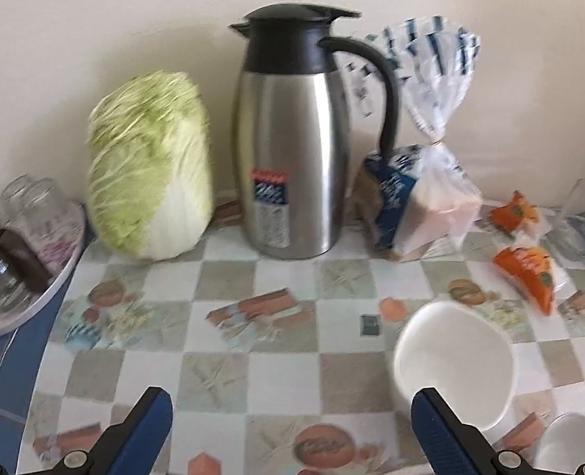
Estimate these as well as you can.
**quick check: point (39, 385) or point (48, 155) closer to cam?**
point (39, 385)

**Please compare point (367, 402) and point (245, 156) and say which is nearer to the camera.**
point (367, 402)

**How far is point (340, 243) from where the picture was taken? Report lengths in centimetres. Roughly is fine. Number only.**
41

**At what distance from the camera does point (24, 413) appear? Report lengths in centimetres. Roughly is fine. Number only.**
23

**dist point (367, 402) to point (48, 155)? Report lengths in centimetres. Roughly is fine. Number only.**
57

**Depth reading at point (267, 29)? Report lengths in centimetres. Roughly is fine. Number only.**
25

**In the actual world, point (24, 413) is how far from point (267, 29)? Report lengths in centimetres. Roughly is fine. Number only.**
45

